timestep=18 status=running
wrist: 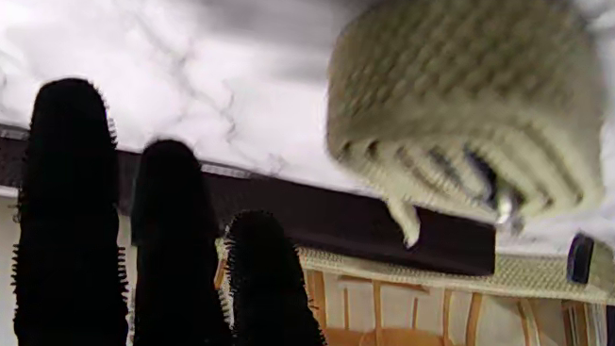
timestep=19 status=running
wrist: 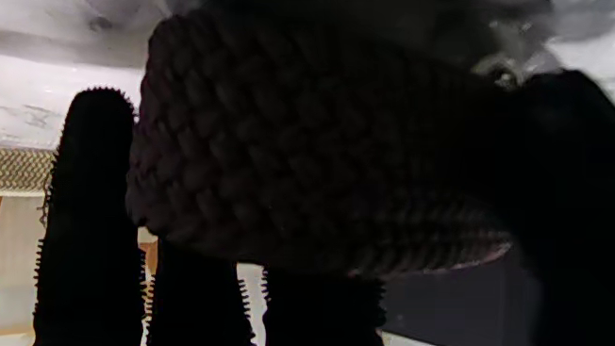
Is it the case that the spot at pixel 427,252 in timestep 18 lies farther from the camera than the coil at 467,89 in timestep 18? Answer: yes
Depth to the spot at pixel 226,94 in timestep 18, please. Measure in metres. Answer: 0.196 m
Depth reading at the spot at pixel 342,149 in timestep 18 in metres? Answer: 0.144 m
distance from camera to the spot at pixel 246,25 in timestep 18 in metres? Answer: 0.147 m
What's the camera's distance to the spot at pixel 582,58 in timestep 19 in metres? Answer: 0.117 m
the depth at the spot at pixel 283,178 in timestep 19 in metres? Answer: 0.068 m
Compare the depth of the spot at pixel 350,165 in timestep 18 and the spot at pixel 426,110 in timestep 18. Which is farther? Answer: the spot at pixel 350,165 in timestep 18
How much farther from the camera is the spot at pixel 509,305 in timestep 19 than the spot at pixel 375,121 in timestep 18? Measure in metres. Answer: 0.339 m
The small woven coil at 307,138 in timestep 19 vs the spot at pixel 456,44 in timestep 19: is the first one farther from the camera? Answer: no
